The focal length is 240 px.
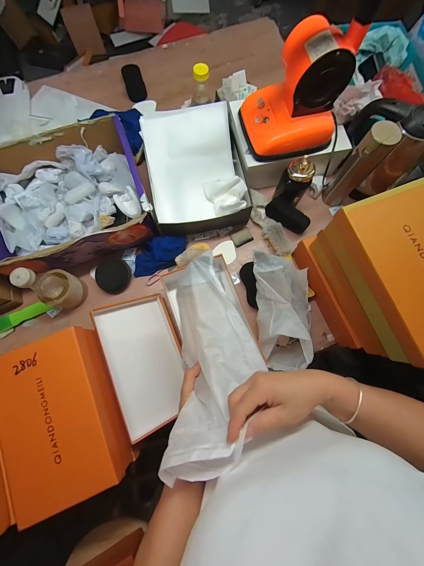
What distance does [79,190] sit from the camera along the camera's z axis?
26.11 inches

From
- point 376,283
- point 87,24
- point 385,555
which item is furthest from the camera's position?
point 87,24

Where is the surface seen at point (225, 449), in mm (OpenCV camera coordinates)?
(17, 200, 286)

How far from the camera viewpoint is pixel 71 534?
144.0 cm

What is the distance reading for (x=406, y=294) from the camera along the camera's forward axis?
53.4 cm

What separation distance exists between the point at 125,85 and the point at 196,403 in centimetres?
101.8

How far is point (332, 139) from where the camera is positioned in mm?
634

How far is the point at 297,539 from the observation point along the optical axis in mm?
190

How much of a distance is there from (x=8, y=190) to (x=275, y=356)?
0.867 meters

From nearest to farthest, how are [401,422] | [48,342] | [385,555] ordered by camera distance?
[385,555] < [401,422] < [48,342]

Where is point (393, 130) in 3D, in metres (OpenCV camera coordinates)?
(0.383, -0.322, 0.500)

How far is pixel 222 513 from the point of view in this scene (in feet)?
0.740

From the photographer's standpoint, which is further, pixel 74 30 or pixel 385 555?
pixel 74 30

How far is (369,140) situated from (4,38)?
2.558 meters

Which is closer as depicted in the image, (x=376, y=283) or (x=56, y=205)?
(x=376, y=283)

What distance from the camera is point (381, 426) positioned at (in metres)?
0.296

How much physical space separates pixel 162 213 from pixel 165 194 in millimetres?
56

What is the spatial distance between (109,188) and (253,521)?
722 mm

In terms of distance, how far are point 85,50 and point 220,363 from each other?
2.259 m

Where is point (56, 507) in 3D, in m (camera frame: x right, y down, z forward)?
(-0.257, 0.370, 0.390)

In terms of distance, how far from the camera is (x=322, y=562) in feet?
0.568

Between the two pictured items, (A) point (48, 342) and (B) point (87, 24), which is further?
(B) point (87, 24)

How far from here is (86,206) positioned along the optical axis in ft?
2.176
